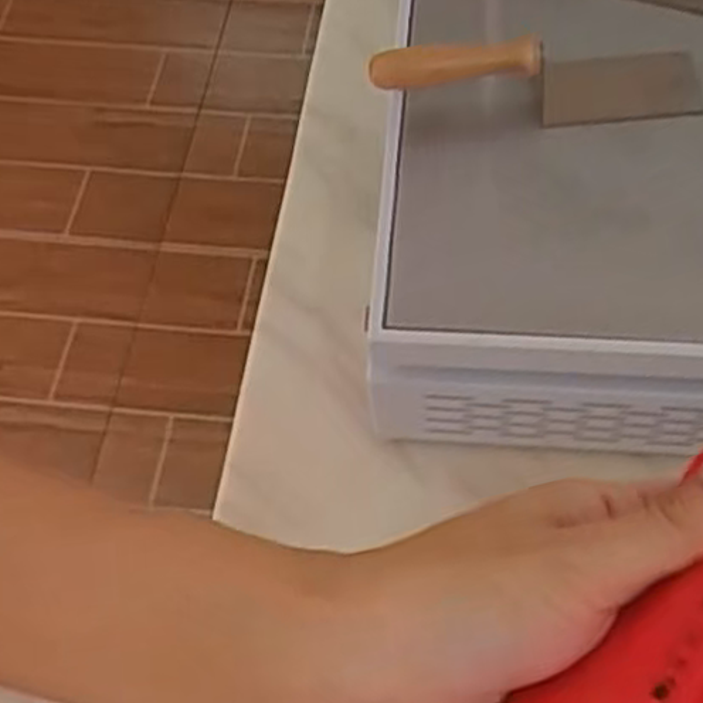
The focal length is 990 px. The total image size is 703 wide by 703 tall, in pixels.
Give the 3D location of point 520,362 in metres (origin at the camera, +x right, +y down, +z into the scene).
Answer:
(0.091, 0.006, 0.528)

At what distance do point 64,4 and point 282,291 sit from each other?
138.3cm

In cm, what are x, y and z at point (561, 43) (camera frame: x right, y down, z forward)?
(13.8, -20.3, 64.4)

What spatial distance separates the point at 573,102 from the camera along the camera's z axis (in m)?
0.582

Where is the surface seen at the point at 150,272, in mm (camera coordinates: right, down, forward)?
(-317, -125, 1591)

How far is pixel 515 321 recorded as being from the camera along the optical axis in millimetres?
519

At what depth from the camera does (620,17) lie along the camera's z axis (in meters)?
0.627

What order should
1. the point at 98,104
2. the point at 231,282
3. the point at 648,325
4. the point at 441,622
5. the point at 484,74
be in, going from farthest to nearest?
1. the point at 98,104
2. the point at 231,282
3. the point at 484,74
4. the point at 648,325
5. the point at 441,622

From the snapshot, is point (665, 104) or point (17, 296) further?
point (17, 296)

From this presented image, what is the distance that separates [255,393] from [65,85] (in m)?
1.277

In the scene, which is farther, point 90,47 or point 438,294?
point 90,47

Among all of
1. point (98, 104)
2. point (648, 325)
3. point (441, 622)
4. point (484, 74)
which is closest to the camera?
point (441, 622)

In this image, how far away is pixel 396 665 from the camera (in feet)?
0.762

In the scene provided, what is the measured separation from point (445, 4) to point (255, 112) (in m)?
1.064

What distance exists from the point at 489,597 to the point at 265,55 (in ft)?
5.428

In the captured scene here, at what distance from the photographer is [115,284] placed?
1.586 metres

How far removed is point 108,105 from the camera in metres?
1.743

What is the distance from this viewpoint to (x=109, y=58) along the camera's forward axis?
1.807 metres

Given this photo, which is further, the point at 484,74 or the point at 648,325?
the point at 484,74

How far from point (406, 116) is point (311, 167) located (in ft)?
0.571

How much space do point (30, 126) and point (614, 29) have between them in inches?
50.07

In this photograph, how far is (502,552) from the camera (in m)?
0.242

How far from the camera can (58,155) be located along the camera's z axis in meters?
1.674
